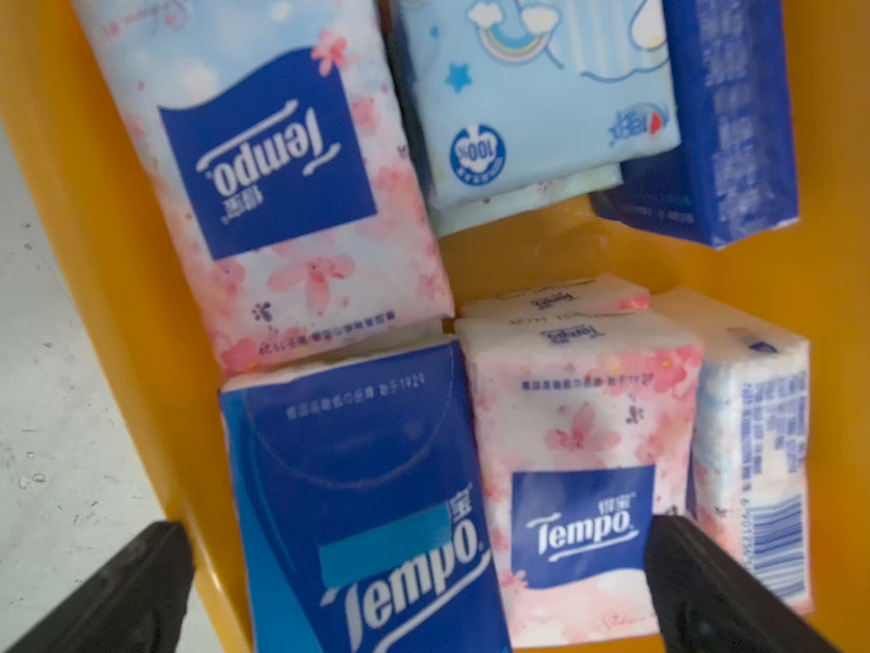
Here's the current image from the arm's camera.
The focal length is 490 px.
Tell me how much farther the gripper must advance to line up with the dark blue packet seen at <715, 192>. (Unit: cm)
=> 3.1
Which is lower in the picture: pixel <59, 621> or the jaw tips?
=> pixel <59, 621>
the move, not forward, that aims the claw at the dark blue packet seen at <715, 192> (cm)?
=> 6.4 to the right and 5.5 up
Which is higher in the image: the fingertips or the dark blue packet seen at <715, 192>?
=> the dark blue packet seen at <715, 192>
